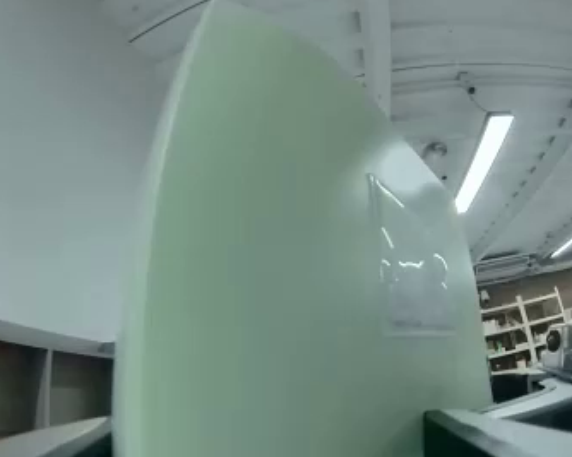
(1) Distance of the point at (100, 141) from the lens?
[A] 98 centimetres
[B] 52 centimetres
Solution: [A]
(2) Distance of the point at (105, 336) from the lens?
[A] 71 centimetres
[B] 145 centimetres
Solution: [A]
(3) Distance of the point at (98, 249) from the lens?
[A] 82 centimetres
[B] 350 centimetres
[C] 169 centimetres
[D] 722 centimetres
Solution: [A]
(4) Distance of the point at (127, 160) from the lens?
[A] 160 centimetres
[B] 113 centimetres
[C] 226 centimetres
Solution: [B]
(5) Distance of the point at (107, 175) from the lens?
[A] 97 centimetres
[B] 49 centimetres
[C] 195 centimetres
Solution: [A]
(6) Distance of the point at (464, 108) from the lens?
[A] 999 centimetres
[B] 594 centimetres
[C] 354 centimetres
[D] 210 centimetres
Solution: [D]
